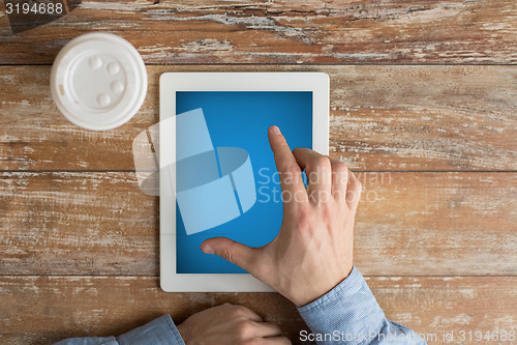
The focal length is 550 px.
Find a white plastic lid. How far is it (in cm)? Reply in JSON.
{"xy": [98, 81], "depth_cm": 54.4}
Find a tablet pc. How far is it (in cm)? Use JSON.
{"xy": [227, 166], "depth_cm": 58.9}
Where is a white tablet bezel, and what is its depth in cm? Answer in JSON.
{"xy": [170, 153], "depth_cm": 59.0}
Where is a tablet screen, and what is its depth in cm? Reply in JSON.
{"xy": [252, 139], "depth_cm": 58.8}
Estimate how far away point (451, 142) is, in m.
0.599
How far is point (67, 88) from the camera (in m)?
0.542
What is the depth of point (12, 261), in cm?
60.0
